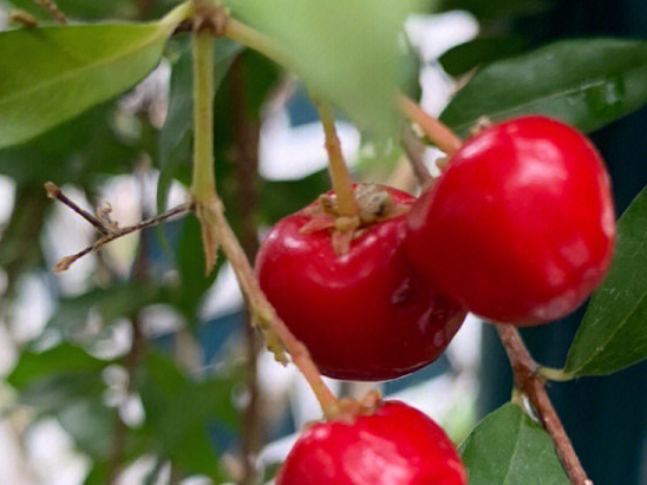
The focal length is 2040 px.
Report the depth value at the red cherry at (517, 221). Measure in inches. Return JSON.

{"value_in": 7.2}

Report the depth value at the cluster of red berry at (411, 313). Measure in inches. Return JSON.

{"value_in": 8.2}

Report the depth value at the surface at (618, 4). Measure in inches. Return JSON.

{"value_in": 11.7}

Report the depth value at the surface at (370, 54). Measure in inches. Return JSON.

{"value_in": 5.1}

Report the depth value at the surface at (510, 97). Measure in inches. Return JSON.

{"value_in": 10.0}

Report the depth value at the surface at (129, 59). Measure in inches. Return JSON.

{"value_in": 7.7}

